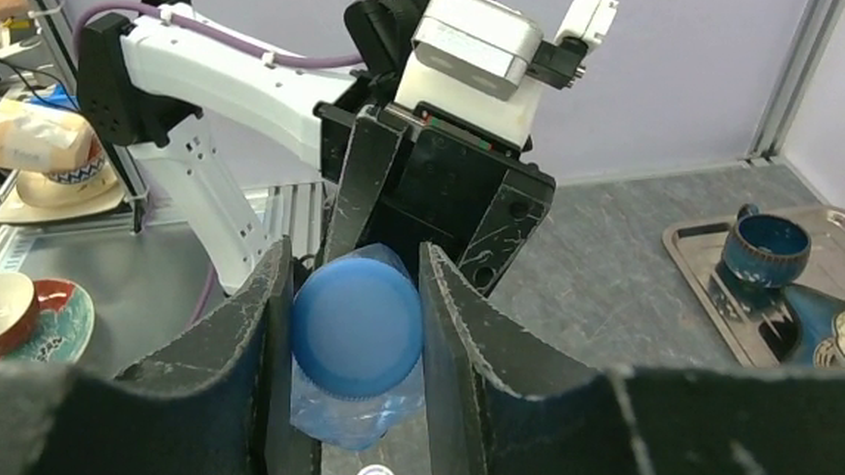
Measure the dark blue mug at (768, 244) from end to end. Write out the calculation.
Actual span ≈ 9.0 cm
Edge pixels: (753, 283), (780, 217)
Span in pixels = √((780 − 753)² + (283 − 217)²) = 71 px
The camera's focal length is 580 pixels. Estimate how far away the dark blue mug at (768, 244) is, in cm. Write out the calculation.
Depth = focal length × actual span / span in pixels = 580 × 9.0 / 71 = 73.5 cm
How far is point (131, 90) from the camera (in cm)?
46.7
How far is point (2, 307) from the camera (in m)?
0.71
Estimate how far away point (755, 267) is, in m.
0.69
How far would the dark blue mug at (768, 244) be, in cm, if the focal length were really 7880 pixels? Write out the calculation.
Depth = focal length × actual span / span in pixels = 7880 × 9.0 / 71 = 998.9 cm
